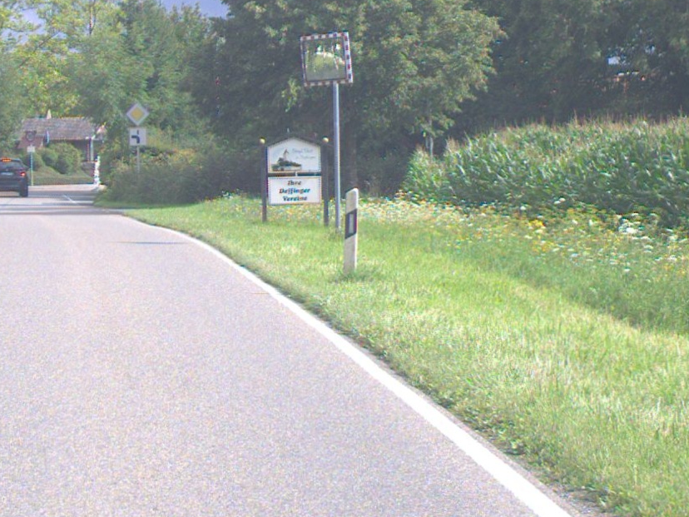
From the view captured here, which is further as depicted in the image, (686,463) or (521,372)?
(521,372)

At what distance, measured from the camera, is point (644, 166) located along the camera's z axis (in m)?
44.8

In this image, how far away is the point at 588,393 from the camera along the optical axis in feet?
50.1

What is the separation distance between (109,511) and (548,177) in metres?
40.6

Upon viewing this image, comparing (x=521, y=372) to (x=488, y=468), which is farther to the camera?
(x=521, y=372)

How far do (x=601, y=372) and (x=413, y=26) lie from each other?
60002 mm

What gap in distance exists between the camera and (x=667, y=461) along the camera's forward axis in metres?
12.4

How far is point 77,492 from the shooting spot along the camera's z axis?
1197 centimetres

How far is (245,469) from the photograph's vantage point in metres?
12.8

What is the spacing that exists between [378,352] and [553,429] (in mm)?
5953

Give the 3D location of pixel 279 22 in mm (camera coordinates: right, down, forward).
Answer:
(-1745, -6292, 76587)

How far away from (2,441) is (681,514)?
417cm

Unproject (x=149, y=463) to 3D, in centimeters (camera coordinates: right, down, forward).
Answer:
(-89, 93, 1307)

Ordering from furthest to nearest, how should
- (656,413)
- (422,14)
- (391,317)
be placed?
(422,14), (391,317), (656,413)

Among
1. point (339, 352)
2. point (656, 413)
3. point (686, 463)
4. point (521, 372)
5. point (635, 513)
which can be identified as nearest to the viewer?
point (635, 513)

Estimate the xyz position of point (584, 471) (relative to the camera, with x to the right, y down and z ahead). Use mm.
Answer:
(1067, 941, 12797)

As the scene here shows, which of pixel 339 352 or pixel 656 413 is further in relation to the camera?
pixel 339 352

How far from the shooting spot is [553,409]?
14.7 meters

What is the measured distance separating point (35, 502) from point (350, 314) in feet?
40.7

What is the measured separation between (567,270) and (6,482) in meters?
18.7

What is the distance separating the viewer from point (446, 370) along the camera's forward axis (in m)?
17.8

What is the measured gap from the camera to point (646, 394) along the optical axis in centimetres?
1561

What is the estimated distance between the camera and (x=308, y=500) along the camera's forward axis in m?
11.8
